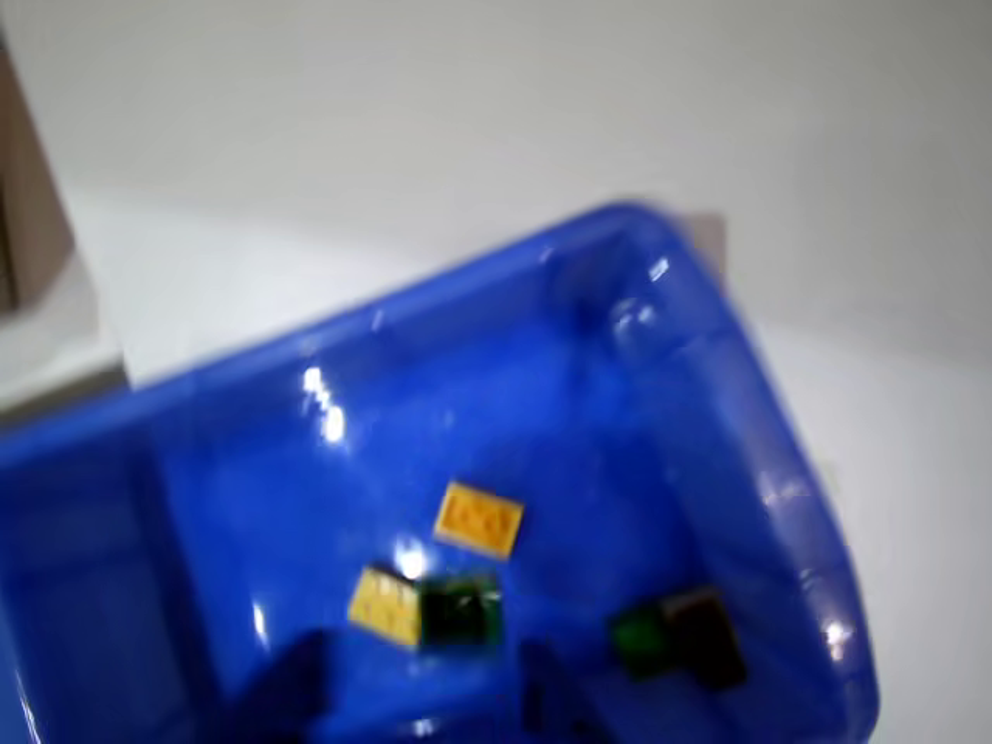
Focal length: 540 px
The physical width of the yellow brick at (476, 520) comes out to 27 millimeters.
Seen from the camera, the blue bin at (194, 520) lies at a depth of 203 millimeters.
